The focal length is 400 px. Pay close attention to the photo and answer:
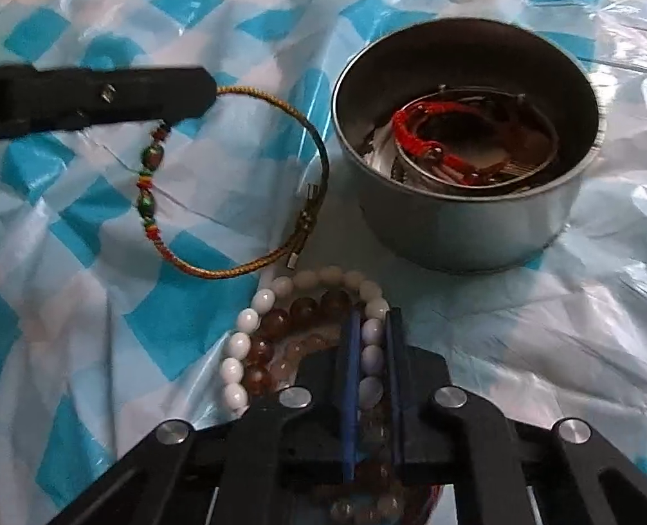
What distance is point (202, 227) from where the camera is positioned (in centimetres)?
18.1

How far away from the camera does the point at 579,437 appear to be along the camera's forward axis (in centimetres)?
6.0

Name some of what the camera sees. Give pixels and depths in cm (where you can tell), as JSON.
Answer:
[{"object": "braided cord bracelet", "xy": [267, 180]}, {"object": "red cord bracelet", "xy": [422, 132]}, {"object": "brown translucent bead bracelet", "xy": [305, 308]}, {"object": "round metal tin", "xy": [464, 206], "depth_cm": 10.5}, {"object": "white bead bracelet", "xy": [242, 347]}]

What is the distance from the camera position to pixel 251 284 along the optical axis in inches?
6.06

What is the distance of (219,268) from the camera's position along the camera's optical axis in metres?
0.161

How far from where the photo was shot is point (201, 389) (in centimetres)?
12.5

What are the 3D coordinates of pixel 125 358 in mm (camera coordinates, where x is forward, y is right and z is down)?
(145, -81, 40)

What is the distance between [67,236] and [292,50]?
0.189m

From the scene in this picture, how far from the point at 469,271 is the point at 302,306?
6.3cm

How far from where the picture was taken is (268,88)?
22.6 centimetres

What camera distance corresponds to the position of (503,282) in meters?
0.133

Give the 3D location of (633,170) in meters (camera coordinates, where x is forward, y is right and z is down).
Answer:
(0.131, 0.136, -0.038)

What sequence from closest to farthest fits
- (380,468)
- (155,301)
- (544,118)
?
(380,468) < (544,118) < (155,301)

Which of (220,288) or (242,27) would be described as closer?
(220,288)

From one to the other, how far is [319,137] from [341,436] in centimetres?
13.2

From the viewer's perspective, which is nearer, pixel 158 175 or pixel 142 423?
pixel 142 423

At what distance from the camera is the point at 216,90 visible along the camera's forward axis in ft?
0.439

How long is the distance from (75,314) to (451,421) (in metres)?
0.189
